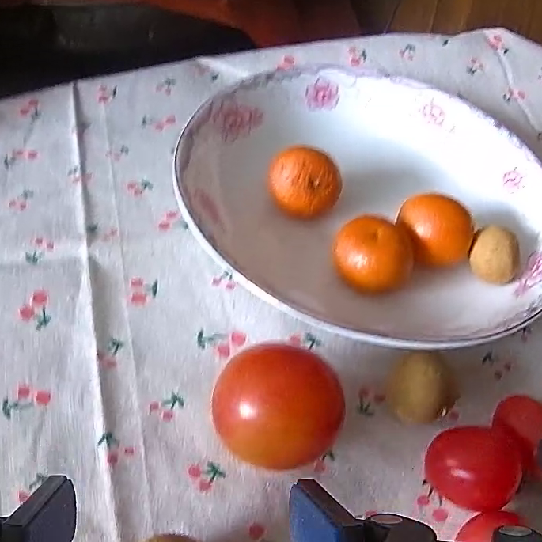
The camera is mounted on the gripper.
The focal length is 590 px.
1. Which is the more distant of the cherry-print cloth and the flowered white plate?
flowered white plate
2. The tomato at pixel 277,407 less wide than 0.85 in? Reply YES or NO.
NO
